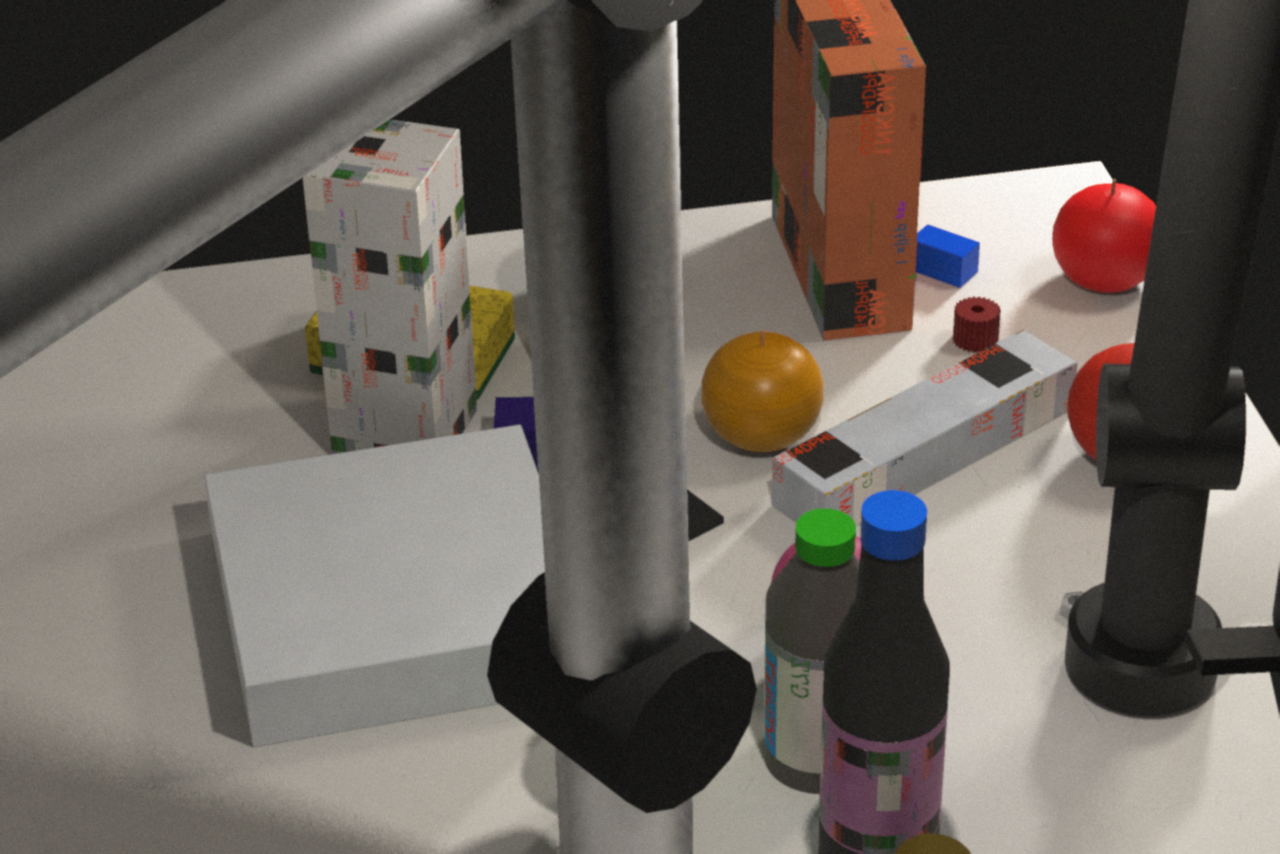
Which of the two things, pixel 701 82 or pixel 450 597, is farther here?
pixel 701 82

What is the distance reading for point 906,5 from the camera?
13.375 feet

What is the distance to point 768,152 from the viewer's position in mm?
3750

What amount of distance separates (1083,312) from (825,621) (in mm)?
490

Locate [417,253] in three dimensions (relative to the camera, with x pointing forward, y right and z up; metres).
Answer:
(1.574, -0.126, 0.098)

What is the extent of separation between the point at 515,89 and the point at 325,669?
50.5 centimetres

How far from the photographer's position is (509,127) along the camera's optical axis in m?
3.81

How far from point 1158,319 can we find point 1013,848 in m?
0.28

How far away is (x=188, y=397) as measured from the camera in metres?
1.74

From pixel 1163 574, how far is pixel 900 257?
36.8cm

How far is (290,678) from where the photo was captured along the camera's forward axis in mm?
1461

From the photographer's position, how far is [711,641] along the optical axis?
121.1 centimetres

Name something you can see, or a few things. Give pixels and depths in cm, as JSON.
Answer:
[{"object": "gear", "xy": [976, 324], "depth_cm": 175.0}]

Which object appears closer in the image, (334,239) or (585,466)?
(585,466)

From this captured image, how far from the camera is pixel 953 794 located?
4.741 feet

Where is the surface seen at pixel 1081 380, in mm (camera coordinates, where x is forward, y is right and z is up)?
(1641, 260, 27)

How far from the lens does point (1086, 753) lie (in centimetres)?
146.8

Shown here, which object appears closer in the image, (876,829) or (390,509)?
(876,829)
